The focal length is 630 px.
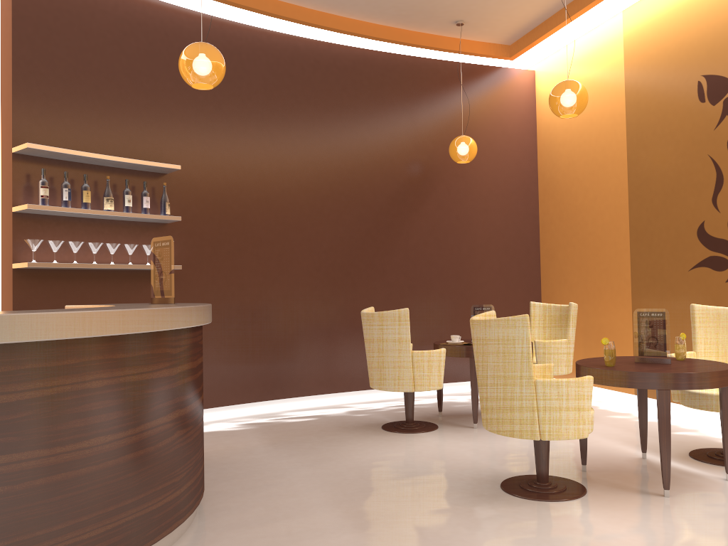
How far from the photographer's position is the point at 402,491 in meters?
3.62

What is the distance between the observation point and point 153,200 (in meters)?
5.55

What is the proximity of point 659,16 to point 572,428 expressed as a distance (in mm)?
4313

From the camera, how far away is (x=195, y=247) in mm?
5801

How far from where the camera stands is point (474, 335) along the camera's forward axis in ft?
11.8

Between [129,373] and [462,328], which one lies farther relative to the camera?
[462,328]

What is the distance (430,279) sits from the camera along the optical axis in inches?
279

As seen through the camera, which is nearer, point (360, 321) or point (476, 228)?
point (360, 321)

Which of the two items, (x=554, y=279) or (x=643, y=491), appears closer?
(x=643, y=491)

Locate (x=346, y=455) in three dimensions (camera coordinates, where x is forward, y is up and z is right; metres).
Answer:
(4.45, -1.29, -0.12)

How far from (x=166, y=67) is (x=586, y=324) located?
4947 millimetres

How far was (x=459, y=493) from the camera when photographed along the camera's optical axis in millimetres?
3576

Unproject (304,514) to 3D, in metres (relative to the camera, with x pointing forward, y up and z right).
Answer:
(3.28, -1.26, -0.31)

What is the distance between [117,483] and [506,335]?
200 centimetres

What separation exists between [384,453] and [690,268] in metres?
3.15

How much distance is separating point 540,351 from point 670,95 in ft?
8.45

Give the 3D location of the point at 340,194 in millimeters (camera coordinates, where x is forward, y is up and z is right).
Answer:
(6674, 832, -252)

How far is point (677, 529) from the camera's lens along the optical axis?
2982 mm

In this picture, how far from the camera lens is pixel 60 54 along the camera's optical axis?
5.02 meters

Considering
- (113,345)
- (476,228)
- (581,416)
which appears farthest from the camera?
(476,228)

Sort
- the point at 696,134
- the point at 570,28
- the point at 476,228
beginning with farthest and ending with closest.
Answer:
1. the point at 476,228
2. the point at 570,28
3. the point at 696,134

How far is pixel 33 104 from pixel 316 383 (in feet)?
11.7

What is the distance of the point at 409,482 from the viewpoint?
3.79 meters
